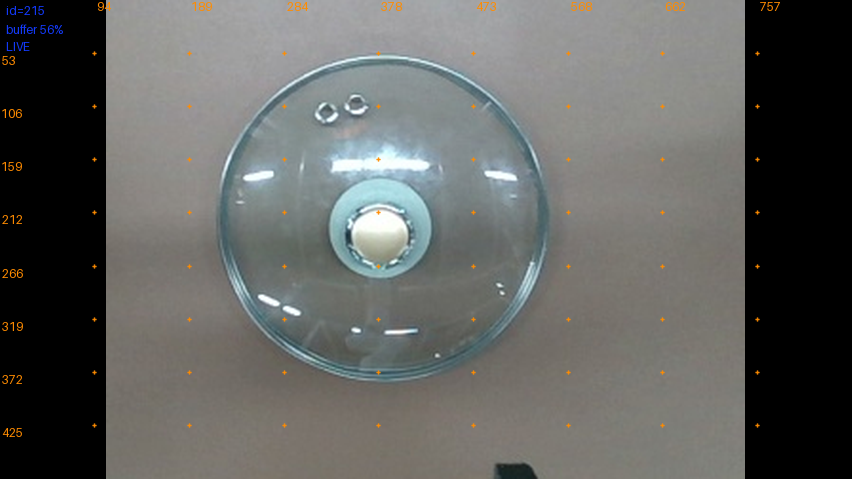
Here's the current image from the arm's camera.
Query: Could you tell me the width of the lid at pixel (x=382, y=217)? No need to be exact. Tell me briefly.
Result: It measures about 24 cm.
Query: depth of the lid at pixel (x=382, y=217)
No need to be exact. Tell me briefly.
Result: Approximately 51 cm.
